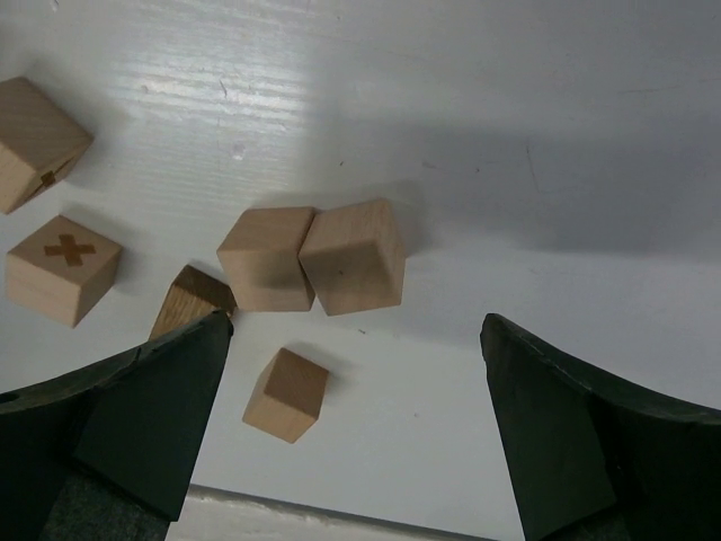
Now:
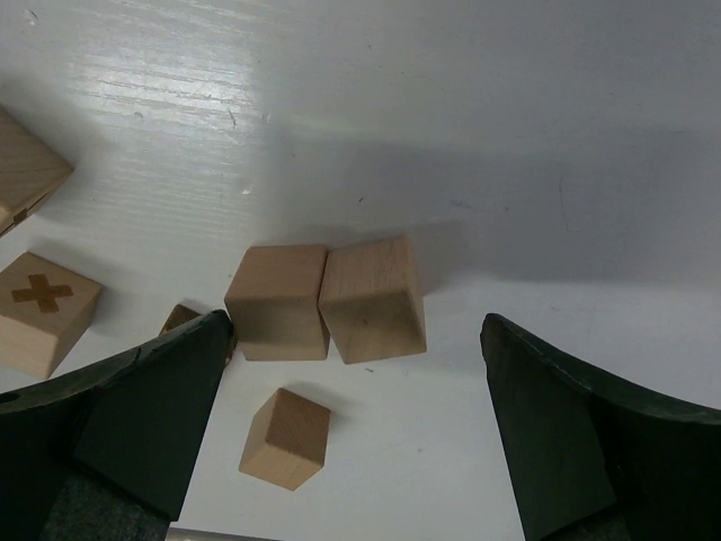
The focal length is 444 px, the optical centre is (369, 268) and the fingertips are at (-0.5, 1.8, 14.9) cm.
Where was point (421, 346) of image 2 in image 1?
[395, 298]
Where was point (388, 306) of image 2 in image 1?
[360, 257]
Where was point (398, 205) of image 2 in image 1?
[376, 168]
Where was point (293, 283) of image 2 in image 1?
[277, 237]
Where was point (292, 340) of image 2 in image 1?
[277, 290]
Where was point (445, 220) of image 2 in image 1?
[420, 182]
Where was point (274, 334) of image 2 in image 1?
[261, 284]
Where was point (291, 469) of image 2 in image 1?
[288, 421]
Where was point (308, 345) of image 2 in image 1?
[292, 295]
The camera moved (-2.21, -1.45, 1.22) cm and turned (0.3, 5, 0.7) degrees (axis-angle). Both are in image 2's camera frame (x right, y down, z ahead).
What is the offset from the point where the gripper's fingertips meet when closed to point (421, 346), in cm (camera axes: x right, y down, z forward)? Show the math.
In image 1: (395, 298)
Lens distortion: small
Without the rotation = (395, 298) rotated by (-0.3, -5, -0.7) degrees = (357, 300)
Disparity in x = 357 − 421 = -64 px
Pixels from centre = 357 − 369 = -12 px
Depth = (focal length × move right − pixels from centre × move ahead) / disparity = (444 × (-2.21) − (-12) × 1.22) / (-64) = (-981.24 − (-14.64)) / (-64) = -966.6 / (-64) = 15.1 cm
Right of the camera = (x − centre x) × depth / focal length = (421 − 369) × 15.1 / 444 = 1.8 cm
Down from the camera = (y − centre y) × depth / focal length = (346 − 268) × 15.1 / 444 = 2.7 cm
Offset = (right, down, depth) − fingertips = (1.8, 2.7, 15.1) − (-0.5, 1.8, 14.9) = (2.3, 0.9, 0.2) cm
Is that point where the fingertips would close? maybe
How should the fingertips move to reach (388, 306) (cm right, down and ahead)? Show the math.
In image 1: (360, 257)
Lens distortion: small
Without the rotation = (360, 257) rotated by (-0.3, -5, -0.7) degrees = (321, 260)
Disparity in x = 321 − 388 = -67 px
Pixels from centre = 321 − 369 = -48 px
Depth = (focal length × move right − pixels from centre × move ahead) / disparity = (444 × (-2.21) − (-48) × 1.22) / (-67) = (-981.24 − (-58.56)) / (-67) = -922.68 / (-67) = 13.8 cm
Right of the camera = (x − centre x) × depth / focal length = (388 − 369) × 13.8 / 444 = 0.6 cm
Down from the camera = (y − centre y) × depth / focal length = (306 − 268) × 13.8 / 444 = 1.2 cm
Offset = (right, down, depth) − fingertips = (0.6, 1.2, 13.8) − (-0.5, 1.8, 14.9) = (1.1, -0.6, -1.1) cm
Is that point where the fingertips would close? maybe
